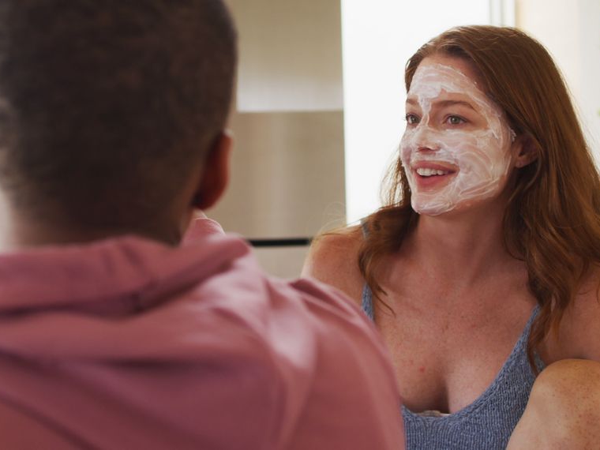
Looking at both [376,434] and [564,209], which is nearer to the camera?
[376,434]

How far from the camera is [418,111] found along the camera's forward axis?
4.43ft

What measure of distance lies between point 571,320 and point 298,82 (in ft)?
3.94

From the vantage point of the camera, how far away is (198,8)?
0.48 meters

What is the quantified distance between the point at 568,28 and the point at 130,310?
6.61ft

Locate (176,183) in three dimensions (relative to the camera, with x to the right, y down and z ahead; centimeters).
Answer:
(-7, -2, 48)

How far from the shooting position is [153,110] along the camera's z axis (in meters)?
0.46

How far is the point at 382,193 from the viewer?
1.54 m

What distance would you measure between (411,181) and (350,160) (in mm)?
1231

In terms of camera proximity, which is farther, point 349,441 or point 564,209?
point 564,209

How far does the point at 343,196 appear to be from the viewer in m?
2.34

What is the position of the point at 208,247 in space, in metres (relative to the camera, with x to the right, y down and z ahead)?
(-0.05, 0.01, 0.48)

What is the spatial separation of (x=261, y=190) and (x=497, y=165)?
40.8 inches

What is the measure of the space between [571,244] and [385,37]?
1.42 m

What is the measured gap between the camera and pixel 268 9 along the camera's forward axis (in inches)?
88.5

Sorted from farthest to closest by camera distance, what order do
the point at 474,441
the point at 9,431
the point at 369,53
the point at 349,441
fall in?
the point at 369,53, the point at 474,441, the point at 349,441, the point at 9,431

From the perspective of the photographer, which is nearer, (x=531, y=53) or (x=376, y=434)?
(x=376, y=434)

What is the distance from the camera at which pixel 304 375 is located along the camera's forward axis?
1.50 ft

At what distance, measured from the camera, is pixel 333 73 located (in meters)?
2.30

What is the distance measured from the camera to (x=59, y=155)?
1.46 ft

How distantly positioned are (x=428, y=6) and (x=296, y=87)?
613 millimetres

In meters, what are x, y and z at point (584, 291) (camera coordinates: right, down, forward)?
(0.42, 0.10, 1.28)

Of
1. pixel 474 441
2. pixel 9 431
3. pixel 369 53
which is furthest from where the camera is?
pixel 369 53
